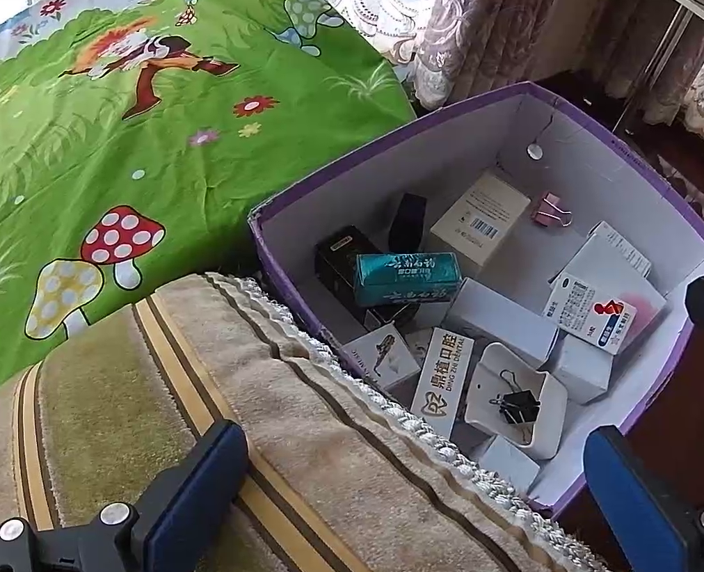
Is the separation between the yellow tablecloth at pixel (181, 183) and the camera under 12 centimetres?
Not in the image.
Could you estimate how far the black binder clip at pixel (516, 401) is from the camera, in cm? Write numbers in words.
Twenty-eight centimetres.
Find the teal carton and give the pixel.
(408, 279)
Compute the depth of the striped cushion at pixel (297, 554) in camera coordinates. Measure in cm. Write numbers in words.
Nine centimetres.
